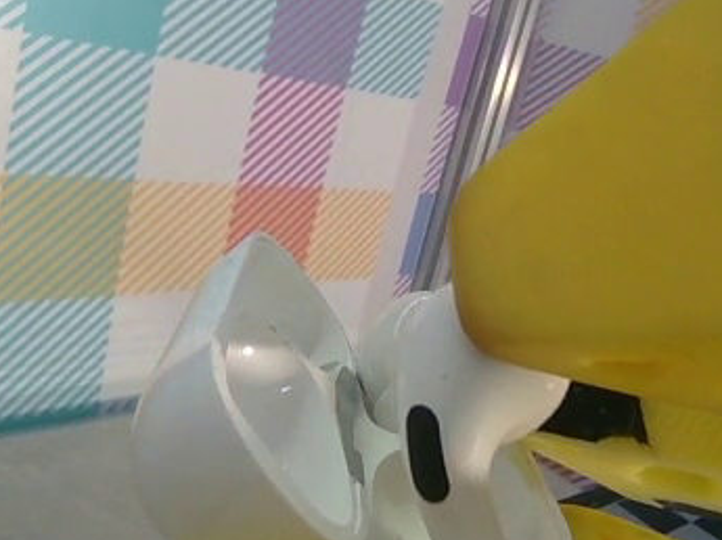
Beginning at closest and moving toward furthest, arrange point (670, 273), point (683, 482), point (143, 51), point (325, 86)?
point (670, 273) → point (683, 482) → point (143, 51) → point (325, 86)

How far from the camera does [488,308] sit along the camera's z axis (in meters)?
0.063

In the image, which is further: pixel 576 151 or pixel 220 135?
pixel 220 135

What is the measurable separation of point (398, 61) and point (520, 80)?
0.133 m

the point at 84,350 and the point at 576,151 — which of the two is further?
the point at 84,350

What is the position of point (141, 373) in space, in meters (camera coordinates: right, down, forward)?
(-0.168, 0.080, 0.658)

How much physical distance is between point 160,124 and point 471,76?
1.072 feet

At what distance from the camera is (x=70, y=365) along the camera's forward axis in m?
0.613

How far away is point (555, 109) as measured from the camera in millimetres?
64

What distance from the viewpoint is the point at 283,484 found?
0.203 ft

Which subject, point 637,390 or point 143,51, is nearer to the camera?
point 637,390

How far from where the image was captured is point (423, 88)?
751 mm

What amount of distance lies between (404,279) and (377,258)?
54 mm

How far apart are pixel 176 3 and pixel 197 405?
545 mm

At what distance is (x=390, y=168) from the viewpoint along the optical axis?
2.506 ft

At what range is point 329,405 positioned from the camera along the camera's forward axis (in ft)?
0.254

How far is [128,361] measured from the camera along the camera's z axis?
0.646 metres

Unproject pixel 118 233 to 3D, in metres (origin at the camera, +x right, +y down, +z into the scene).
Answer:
(-0.169, -0.026, 0.600)

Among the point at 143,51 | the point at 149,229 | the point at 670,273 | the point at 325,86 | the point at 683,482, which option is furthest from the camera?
the point at 325,86

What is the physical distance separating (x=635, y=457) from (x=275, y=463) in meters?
0.039

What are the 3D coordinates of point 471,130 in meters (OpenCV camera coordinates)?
(0.108, -0.135, 0.789)

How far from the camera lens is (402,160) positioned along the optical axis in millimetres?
770

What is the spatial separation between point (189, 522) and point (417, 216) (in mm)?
757
